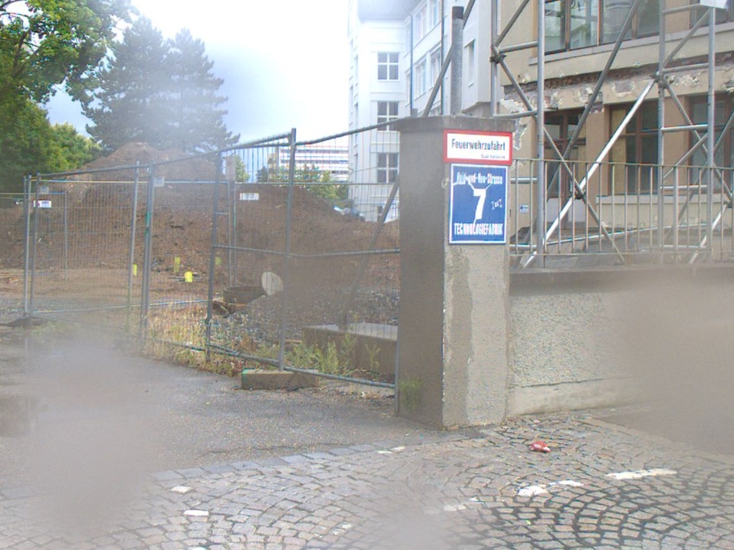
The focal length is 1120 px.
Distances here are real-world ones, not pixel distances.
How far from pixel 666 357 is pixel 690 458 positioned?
1.91 meters

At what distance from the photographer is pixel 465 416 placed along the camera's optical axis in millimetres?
7432

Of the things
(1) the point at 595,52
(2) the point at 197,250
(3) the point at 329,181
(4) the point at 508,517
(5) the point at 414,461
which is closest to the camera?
(4) the point at 508,517

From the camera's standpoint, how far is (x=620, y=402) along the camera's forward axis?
841cm

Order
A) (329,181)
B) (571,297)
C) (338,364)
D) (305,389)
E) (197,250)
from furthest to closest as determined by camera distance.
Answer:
(197,250) → (329,181) → (338,364) → (305,389) → (571,297)

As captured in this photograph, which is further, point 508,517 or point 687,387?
point 687,387

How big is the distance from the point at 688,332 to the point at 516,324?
6.01ft

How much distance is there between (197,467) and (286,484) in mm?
639

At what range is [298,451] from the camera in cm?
673

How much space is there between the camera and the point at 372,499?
5575mm

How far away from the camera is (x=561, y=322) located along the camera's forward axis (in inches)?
317

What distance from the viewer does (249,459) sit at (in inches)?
253

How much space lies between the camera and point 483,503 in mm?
5691

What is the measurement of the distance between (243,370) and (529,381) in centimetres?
289

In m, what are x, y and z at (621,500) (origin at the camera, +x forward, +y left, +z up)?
(5.84, -1.29, -1.10)

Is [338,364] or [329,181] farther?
[329,181]

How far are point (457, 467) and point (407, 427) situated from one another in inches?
39.1

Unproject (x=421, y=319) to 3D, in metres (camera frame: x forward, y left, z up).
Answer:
(7.58, -0.36, -0.28)

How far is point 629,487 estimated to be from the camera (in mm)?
6058

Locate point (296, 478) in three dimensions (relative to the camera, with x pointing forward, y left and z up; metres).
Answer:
(5.99, 0.38, -1.04)

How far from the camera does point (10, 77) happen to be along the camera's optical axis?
30.0 metres

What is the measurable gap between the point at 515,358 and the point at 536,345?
25 centimetres

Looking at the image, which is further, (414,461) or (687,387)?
(687,387)
